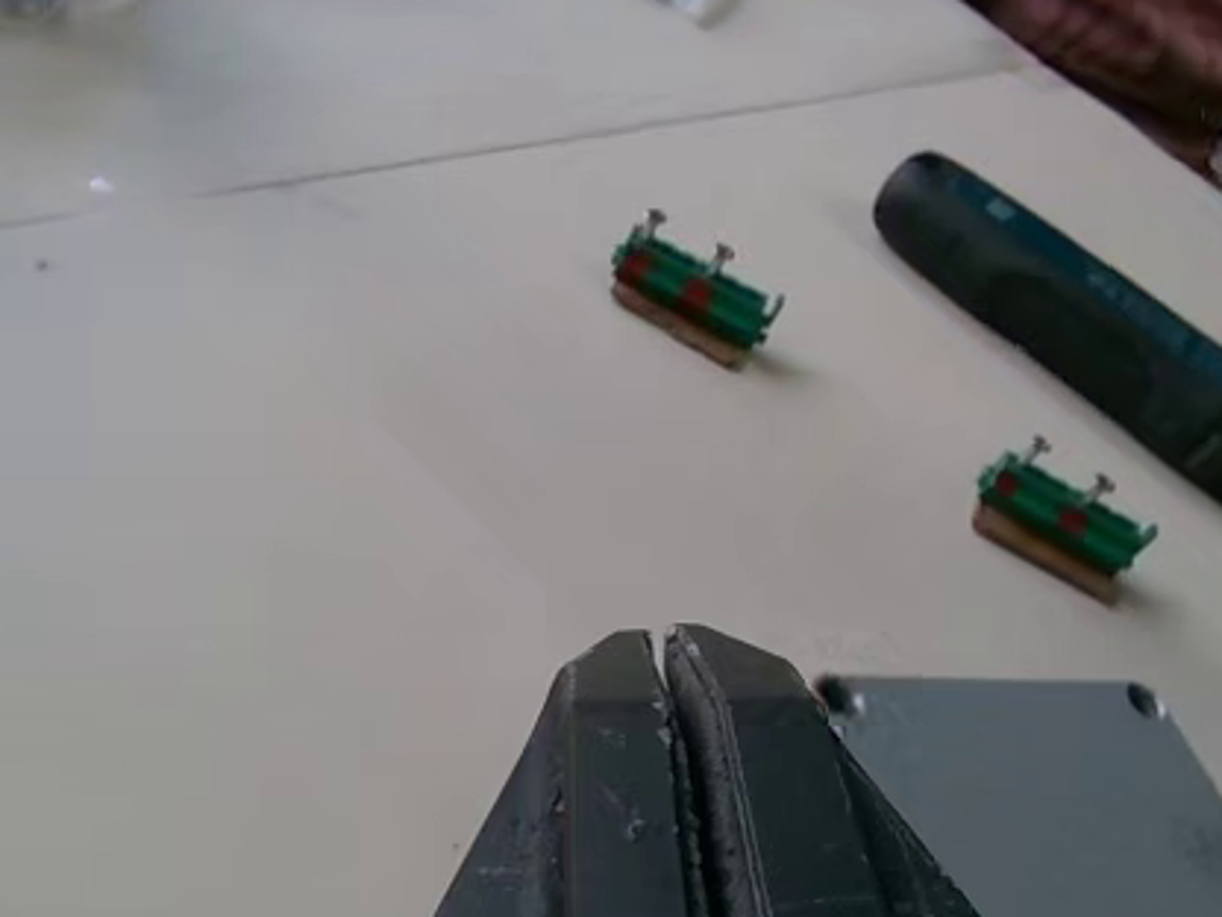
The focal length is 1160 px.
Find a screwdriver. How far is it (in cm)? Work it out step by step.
Position in the image: (1105, 351)
Endpoints: (1146, 445), (1221, 344)
Size in the image = √((1221 - 1146)² + (445 - 344)²) = 126 px
Real size ≈ 4.0 cm
Depth = focal length · real size / size in the image = 1160 · 4.0 / 126 = 36.8 cm
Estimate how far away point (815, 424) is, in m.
0.336
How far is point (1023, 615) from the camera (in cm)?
30.9
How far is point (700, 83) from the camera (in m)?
0.461
